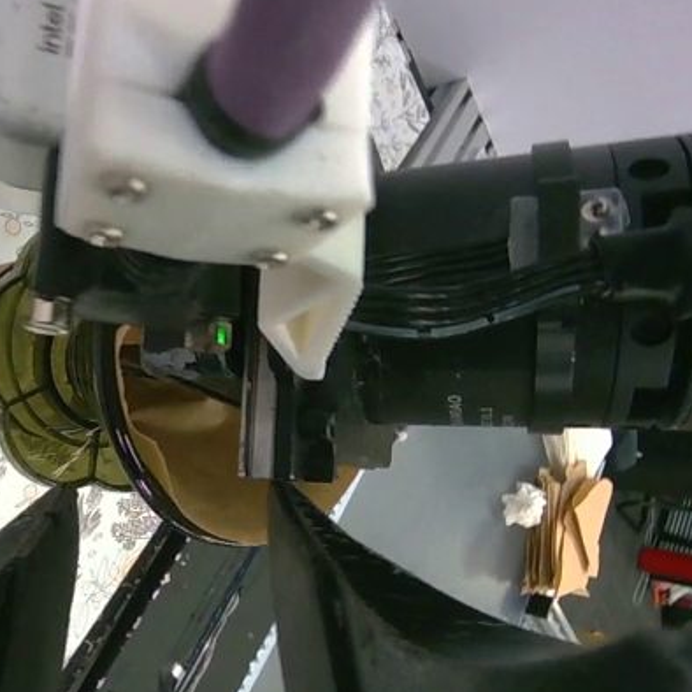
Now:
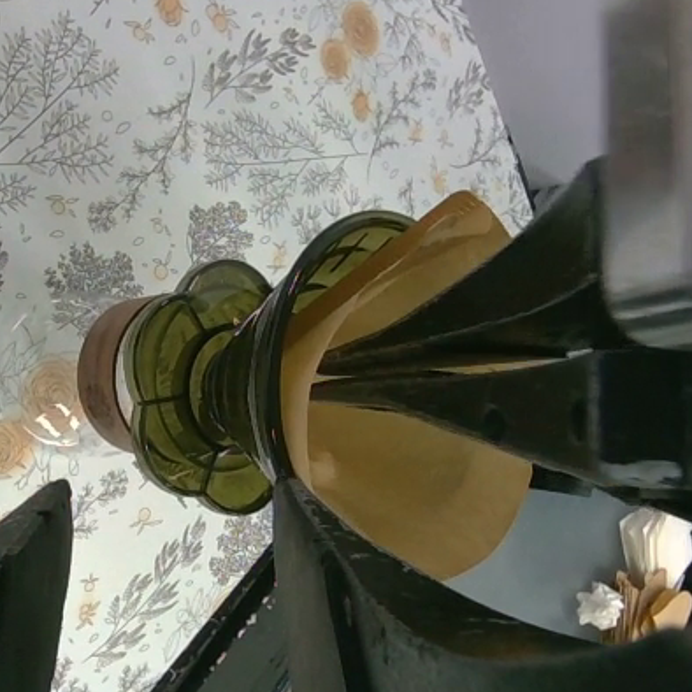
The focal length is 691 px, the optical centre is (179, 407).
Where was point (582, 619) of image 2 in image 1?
[508, 520]
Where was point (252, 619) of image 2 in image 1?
[165, 578]
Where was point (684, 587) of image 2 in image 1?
[603, 475]
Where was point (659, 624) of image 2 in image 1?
[581, 515]
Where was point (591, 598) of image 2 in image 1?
[515, 498]
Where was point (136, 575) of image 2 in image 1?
hidden
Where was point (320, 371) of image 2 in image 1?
moved
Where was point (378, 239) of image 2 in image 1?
moved
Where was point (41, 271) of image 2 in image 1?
out of view
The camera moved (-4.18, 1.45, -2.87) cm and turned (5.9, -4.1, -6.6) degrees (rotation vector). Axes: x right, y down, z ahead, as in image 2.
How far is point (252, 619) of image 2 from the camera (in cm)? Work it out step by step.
In image 1: (165, 578)
Lens distortion: small
Corrected for the turn = (165, 578) rotated by (-5.9, 4.1, 6.6) degrees = (190, 656)
Shift in x = 190 - 252 = -62 px
Pixels from centre = 190 - 179 = 11 px
Depth = (focal length * move right - pixels from centre * move ahead) / shift = (691 * (-4.18) - 11 * (-2.87)) / (-62) = (-2888.38 - (-31.57)) / (-62) = -2856.81 / (-62) = 46.1 cm
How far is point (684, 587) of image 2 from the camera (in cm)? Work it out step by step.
In image 1: (603, 475)
Lens distortion: too large to triangulate
Depth by eye ≈ 81.2 cm
